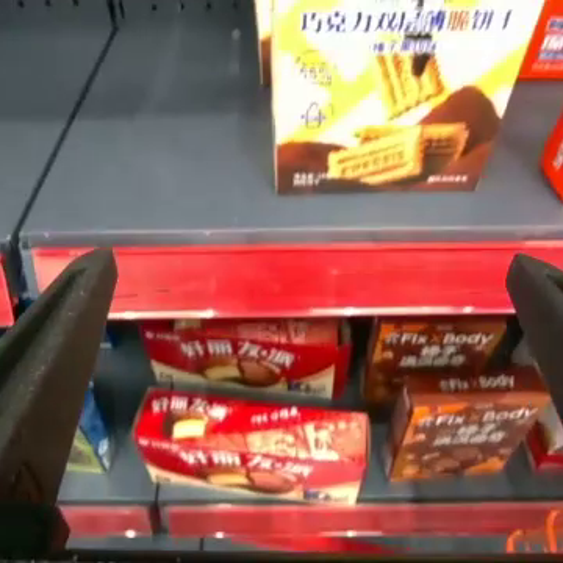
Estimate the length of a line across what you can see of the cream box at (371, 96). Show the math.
True size ≈ 12.3 cm
Endpoints: (272, 96), (509, 96)
Size in the image = 509 − 272 = 237 px
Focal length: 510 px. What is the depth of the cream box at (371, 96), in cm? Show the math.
Depth = focal length × true size / size in the image = 510 × 12.3 / 237 = 26.5 cm
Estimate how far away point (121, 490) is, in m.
0.56
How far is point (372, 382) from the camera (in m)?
0.58
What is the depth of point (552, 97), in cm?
38.4
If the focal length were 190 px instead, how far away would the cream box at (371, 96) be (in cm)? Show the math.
Depth = focal length × true size / size in the image = 190 × 12.3 / 237 = 9.9 cm
